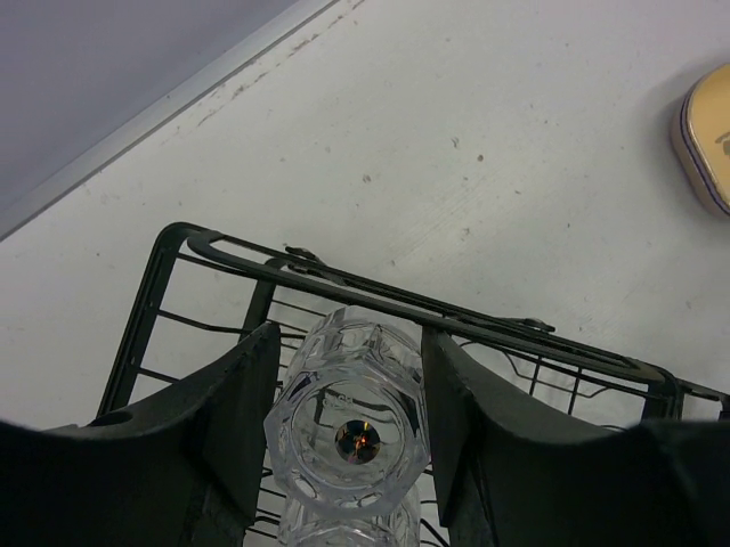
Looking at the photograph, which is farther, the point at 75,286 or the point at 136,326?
the point at 75,286

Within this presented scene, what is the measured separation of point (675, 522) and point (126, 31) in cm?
43.1

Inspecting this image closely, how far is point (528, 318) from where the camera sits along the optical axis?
15.88 inches

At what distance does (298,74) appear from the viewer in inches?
16.61

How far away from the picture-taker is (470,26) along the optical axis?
421mm

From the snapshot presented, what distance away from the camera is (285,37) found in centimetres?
42.7

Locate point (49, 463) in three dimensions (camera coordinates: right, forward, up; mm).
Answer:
(-33, 45, -19)

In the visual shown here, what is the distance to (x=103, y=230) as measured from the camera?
418mm

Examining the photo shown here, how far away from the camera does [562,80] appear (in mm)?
416

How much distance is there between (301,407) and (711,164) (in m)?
0.394

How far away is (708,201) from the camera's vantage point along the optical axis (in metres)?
0.387

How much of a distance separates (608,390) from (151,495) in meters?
0.414

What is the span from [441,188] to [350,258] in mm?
106

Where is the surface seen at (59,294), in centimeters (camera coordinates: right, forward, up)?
(-29.5, 41.6, -1.7)

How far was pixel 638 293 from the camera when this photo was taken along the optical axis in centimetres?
40.3

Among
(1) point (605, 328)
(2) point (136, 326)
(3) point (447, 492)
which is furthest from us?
(1) point (605, 328)

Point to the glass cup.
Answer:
(348, 439)

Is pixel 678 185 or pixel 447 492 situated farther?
pixel 678 185
